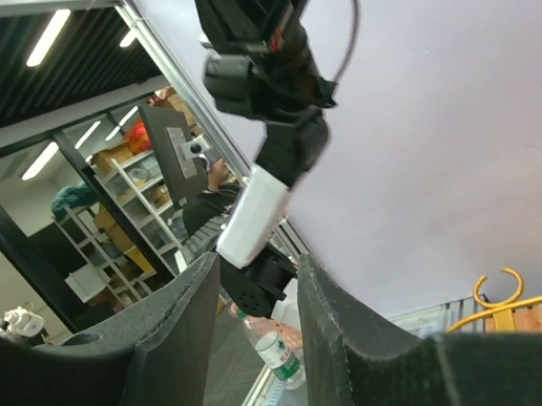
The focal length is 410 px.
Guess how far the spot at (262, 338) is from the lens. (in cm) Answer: About 89.7 centimetres.
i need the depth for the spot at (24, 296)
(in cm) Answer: About 380.8 centimetres.
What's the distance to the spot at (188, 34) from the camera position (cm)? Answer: About 82.8 centimetres.
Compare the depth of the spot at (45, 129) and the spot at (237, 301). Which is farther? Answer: The spot at (45, 129).
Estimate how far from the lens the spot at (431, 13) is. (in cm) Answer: About 62.9 centimetres.
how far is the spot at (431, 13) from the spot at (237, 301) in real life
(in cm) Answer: About 53.5 centimetres.
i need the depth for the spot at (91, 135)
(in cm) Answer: About 440.3 centimetres.
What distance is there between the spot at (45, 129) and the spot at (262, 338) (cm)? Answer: About 406.8 centimetres.
